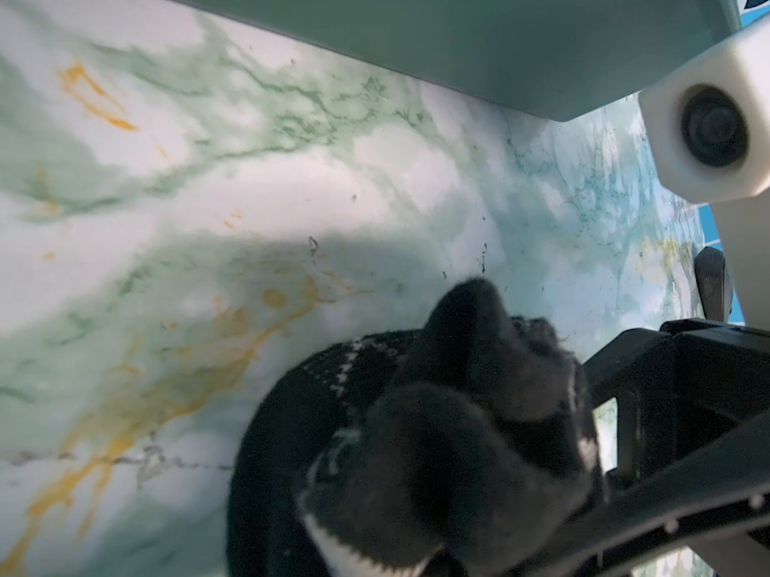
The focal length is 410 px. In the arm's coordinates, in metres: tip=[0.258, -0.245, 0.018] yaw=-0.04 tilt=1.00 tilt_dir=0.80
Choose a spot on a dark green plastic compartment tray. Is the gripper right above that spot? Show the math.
Dark green plastic compartment tray: at (550, 51)
Going straight down, the gripper lands at: (428, 566)
Offset right in the image ≈ 0.040 m
Offset up in the image ≈ 0.146 m
Image right, in the arm's axes = (cos(yaw), sin(yaw)) = (cos(-0.04), sin(-0.04)) = (0.999, -0.040)
Image up, in the arm's axes = (-sin(yaw), cos(yaw)) = (0.040, 0.999)
Move = offset right * image right + offset up * image up = 0.040 * (0.999, -0.040) + 0.146 * (0.040, 0.999) = (0.046, 0.144) m
Target = tip + move = (0.258, -0.245) + (0.046, 0.144) = (0.304, -0.101) m
Distance to move = sqrt(0.046^2 + 0.144^2) = 0.151 m
Lined up (within 0.02 m)? 0.151 >= 0.02, so no
